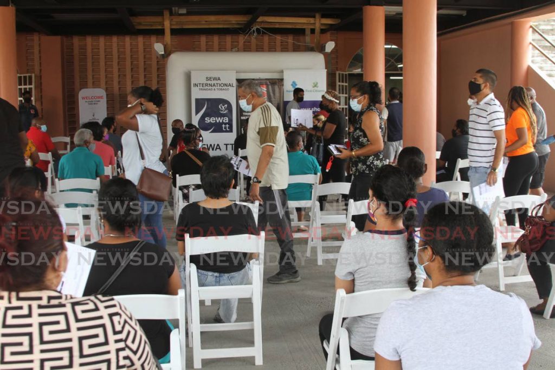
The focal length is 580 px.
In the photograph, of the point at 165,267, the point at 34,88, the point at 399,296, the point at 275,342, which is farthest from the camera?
the point at 34,88

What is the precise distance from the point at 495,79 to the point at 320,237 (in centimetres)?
208

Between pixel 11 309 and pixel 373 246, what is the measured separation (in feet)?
4.91

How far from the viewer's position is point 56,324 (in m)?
1.27

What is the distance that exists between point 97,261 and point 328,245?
3.37 metres

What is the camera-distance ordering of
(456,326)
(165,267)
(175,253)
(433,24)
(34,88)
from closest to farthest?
(456,326) < (165,267) < (175,253) < (433,24) < (34,88)

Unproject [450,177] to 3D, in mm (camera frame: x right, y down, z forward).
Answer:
(2287, -100, 7664)

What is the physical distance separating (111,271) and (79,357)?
123 centimetres

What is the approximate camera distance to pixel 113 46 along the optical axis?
45.8 feet

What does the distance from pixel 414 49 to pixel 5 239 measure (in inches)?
248

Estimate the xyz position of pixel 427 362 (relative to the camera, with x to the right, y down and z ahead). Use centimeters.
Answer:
(41, 48, 157)

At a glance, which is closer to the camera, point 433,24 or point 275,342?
point 275,342

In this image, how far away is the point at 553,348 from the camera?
11.2ft

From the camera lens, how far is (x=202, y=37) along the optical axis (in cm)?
1411

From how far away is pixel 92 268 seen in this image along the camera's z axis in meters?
2.49

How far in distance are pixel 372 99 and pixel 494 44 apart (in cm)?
919

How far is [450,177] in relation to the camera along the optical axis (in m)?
7.66

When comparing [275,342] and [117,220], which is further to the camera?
[275,342]

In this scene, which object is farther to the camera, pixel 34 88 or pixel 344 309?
pixel 34 88

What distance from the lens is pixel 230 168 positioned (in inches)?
147

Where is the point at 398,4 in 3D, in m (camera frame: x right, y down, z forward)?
(2.33, -3.48, 11.16)

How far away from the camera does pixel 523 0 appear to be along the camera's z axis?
432 inches

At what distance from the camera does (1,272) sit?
4.25 ft
